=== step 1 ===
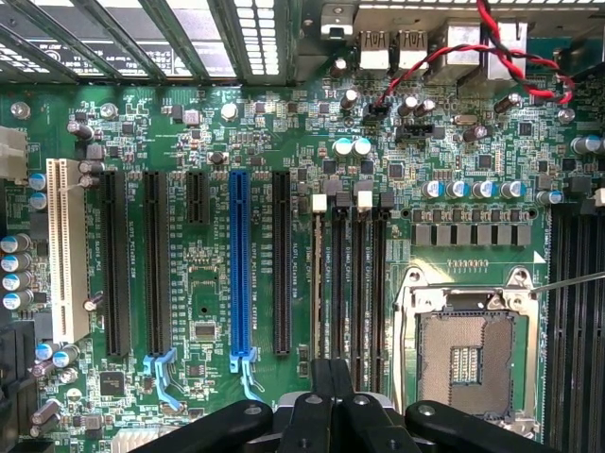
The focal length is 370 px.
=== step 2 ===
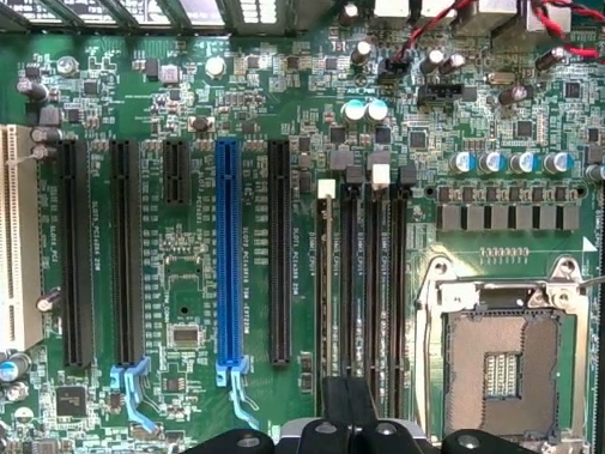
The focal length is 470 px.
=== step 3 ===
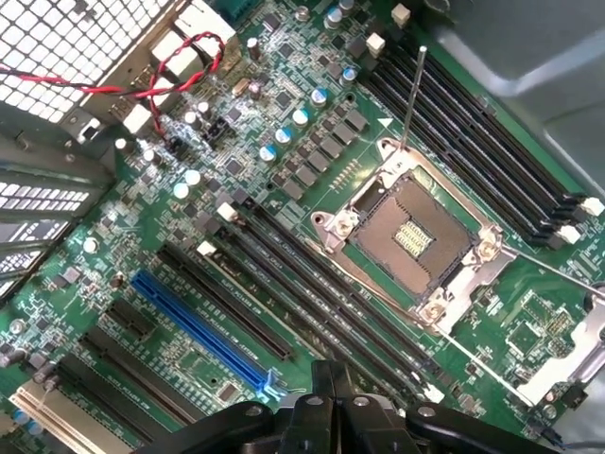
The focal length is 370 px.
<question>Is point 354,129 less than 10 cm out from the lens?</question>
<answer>no</answer>
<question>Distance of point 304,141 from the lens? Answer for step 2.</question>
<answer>19.5 cm</answer>
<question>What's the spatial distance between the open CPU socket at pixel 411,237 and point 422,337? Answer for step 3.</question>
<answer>5.9 cm</answer>
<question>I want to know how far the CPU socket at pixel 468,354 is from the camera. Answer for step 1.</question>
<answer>19.5 cm</answer>
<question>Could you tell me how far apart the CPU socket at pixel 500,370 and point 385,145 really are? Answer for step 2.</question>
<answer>11.1 cm</answer>
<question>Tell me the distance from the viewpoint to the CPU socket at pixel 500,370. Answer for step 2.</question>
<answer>20.6 cm</answer>
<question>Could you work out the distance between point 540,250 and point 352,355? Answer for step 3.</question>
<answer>12.8 cm</answer>
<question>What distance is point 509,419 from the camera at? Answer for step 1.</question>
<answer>19.5 cm</answer>
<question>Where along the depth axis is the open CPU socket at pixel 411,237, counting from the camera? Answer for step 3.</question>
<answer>21.4 cm</answer>
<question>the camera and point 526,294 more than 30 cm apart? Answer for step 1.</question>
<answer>no</answer>
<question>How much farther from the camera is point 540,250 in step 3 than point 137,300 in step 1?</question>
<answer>3.0 cm</answer>
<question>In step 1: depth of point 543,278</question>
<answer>19.5 cm</answer>
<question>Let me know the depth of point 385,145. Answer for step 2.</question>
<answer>19.7 cm</answer>
